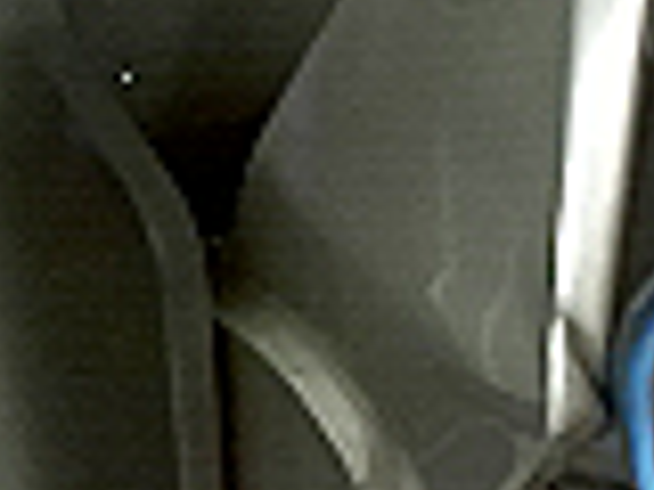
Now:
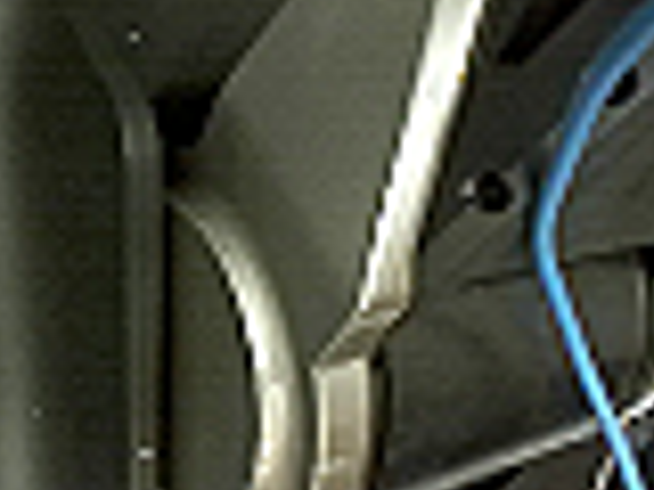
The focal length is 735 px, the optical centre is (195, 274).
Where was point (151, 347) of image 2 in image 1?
out of view
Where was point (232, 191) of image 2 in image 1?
[297, 291]
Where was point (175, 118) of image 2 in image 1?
[189, 162]
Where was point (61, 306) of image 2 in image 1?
[84, 450]
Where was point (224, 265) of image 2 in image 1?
[313, 403]
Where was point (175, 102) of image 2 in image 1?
[187, 141]
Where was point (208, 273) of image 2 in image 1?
[287, 410]
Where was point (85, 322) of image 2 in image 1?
[120, 471]
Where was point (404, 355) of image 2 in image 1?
out of view
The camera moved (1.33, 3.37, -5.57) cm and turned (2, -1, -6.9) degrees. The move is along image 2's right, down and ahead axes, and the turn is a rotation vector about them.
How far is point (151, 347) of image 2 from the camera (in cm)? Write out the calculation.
Same point in image 1: out of view, so can't triangulate
Depth ≈ 21.4 cm
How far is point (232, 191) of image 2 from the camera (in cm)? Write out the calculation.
Same point in image 1: (297, 291)
Lens distortion: small
Corrected for the turn = (297, 291) rotated by (-2, 1, 6.9) degrees = (306, 330)
Parallax in y = 330 - 191 = 139 px
Pixels from centre = 330 - 274 = 56 px
Depth = (focal length · move down - pixels from centre · move ahead) / parallax = (735 · 3.37 - 56 · (-5.57)) / 139 = (2476.95 - (-311.92)) / 139 = 2788.87 / 139 = 20.1 cm
